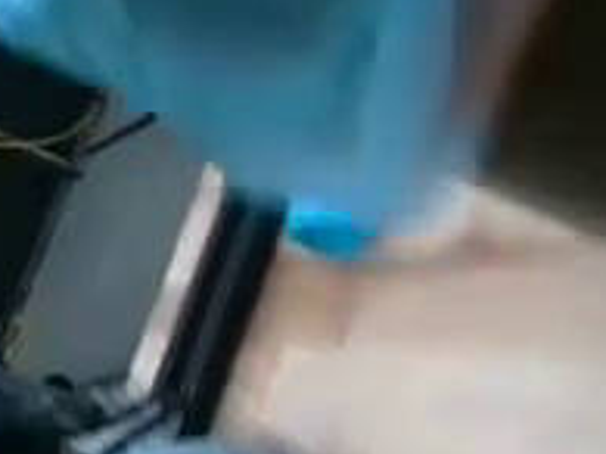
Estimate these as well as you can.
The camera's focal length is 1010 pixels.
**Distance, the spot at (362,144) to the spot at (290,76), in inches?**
0.6

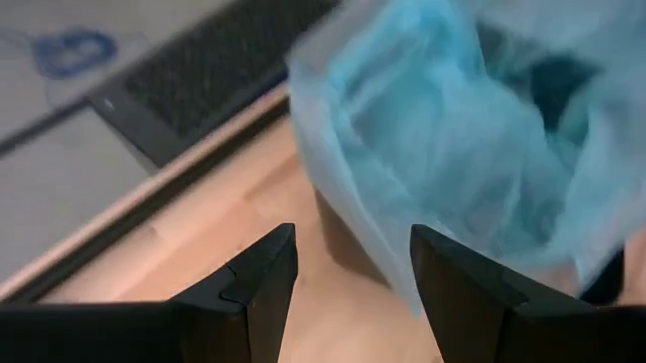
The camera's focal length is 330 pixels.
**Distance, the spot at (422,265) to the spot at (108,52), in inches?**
67.6

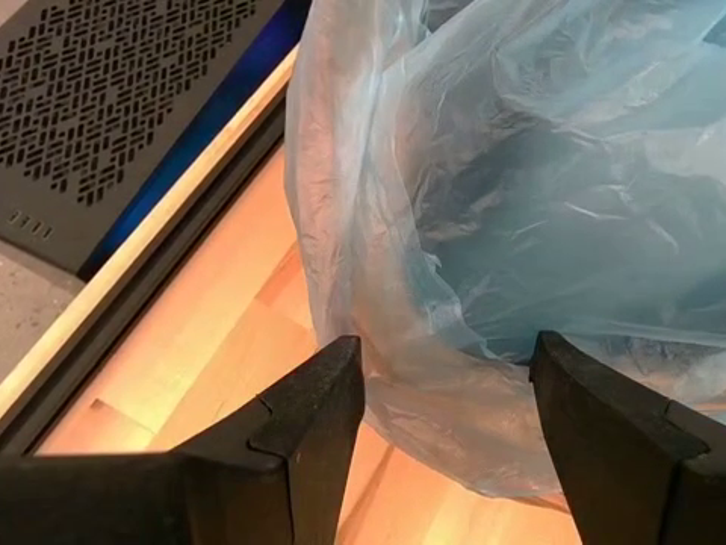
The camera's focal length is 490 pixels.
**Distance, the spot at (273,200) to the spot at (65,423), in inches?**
7.5

